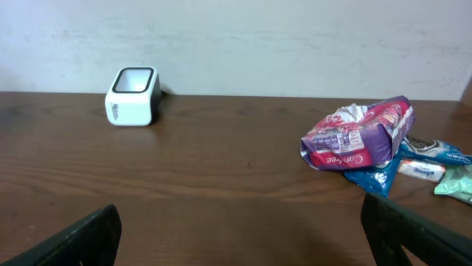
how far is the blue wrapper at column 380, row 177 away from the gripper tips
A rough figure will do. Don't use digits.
thirty centimetres
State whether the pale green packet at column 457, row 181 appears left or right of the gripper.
right
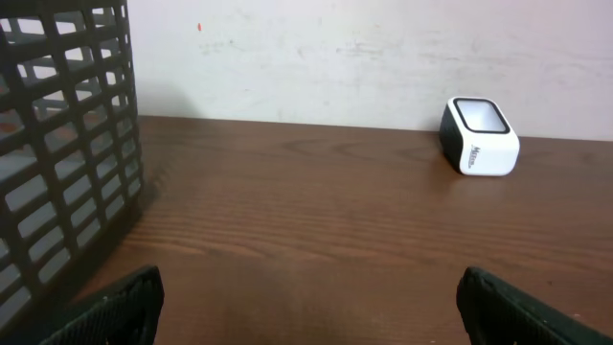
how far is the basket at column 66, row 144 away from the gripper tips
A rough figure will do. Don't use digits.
twenty-two centimetres
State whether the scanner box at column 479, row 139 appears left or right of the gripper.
right
